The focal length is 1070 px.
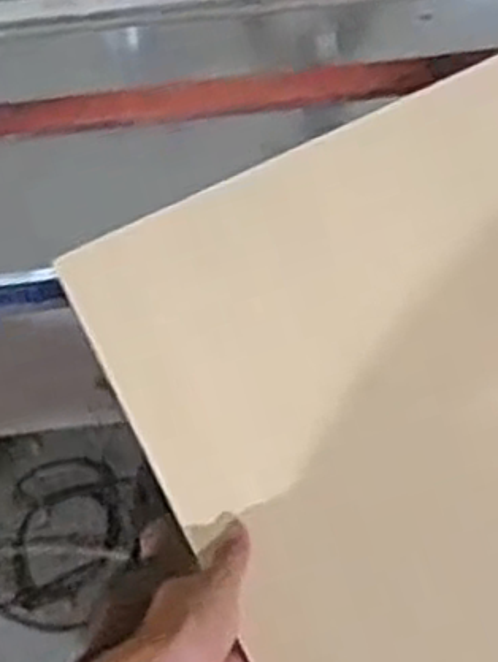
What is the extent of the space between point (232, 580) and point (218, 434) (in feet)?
0.302

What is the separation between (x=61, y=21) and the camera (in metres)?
0.834

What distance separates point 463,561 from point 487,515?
3.1cm

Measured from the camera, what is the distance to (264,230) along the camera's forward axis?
67.8cm

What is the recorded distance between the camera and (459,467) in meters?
0.647

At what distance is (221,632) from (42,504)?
99.2 cm

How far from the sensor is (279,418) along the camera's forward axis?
2.149ft

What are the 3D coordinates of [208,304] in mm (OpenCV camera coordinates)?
(-25, -17, 671)

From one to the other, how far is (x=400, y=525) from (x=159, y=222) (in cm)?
24.0

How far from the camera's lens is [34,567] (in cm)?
148.7

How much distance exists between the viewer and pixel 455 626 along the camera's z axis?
62.6 centimetres

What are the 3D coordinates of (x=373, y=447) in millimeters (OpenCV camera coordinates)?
(76, 71, 651)

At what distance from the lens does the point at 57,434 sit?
1558 millimetres

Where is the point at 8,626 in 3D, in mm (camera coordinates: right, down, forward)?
(-312, 384, 1412)

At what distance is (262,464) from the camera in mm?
646

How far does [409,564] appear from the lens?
63.6 centimetres
